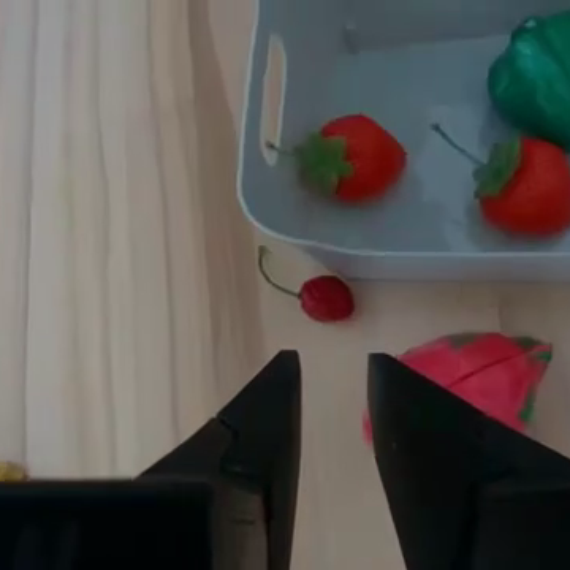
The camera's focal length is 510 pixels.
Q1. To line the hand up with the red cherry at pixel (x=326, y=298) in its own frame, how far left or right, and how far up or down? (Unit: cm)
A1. right 0.8 cm; down 3.0 cm

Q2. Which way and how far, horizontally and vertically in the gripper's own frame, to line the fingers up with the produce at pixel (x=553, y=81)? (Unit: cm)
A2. right 9.4 cm; up 6.4 cm

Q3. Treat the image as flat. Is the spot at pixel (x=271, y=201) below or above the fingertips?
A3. above

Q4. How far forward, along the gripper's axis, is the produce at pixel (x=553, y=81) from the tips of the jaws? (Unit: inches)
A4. about 4.7 in

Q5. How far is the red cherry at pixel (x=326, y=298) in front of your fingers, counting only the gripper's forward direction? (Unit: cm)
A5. about 12.6 cm

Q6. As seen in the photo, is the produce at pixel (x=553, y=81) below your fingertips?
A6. no

